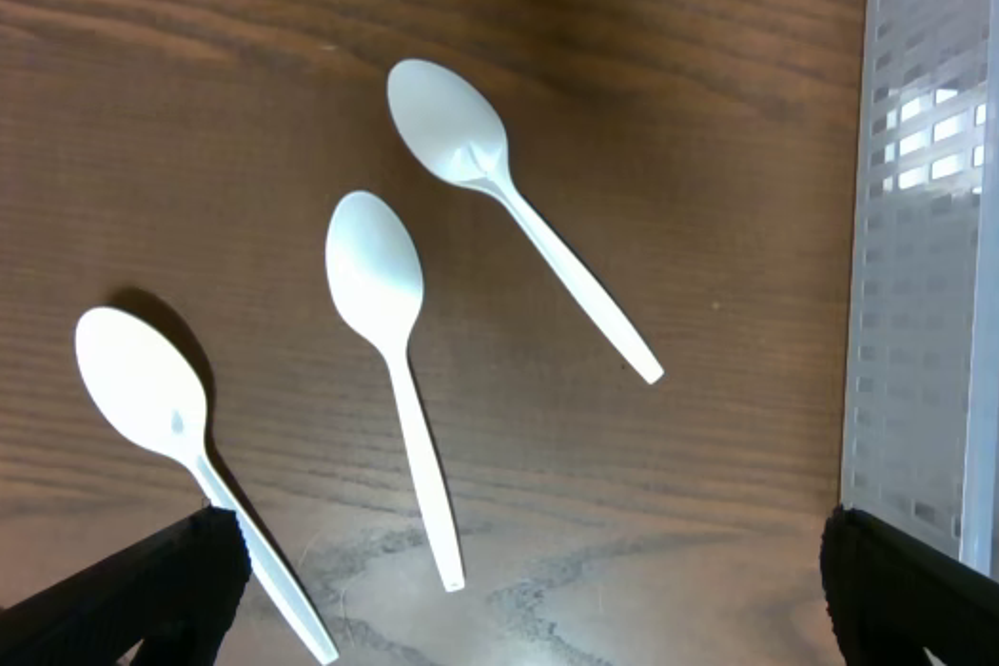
Q: Please say if the white handle near <421, 453> is on the left or right of the tool.
A: Left
Q: Determine if the end effector, advanced 0.2 m along its pointing direction, would still be short of the white handle near <421, 453>.
A: No
